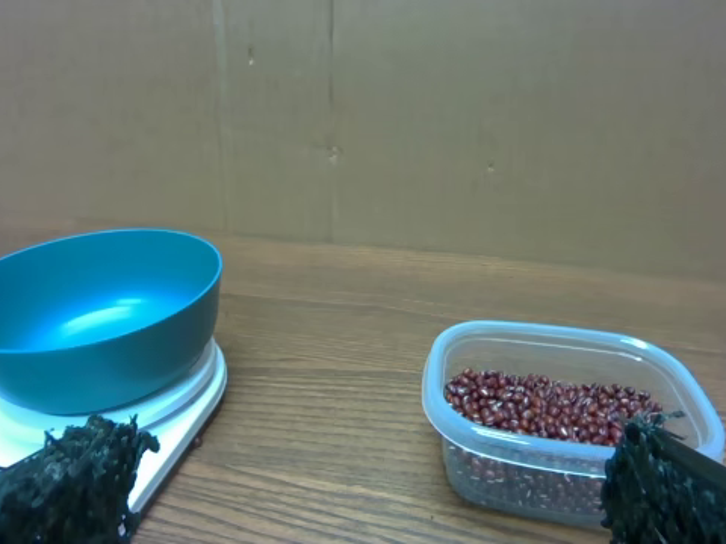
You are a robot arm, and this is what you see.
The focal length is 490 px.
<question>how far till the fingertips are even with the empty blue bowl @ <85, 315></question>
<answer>26.0 cm</answer>
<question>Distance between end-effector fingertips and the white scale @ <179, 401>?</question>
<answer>26.5 cm</answer>
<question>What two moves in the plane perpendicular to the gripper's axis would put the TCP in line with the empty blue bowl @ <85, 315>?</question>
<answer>23.2 cm left / 12.1 cm down</answer>
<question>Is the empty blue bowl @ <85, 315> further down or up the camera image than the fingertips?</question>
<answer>up</answer>
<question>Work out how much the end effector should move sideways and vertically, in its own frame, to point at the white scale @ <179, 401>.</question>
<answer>13.1 cm left / 14.0 cm down</answer>
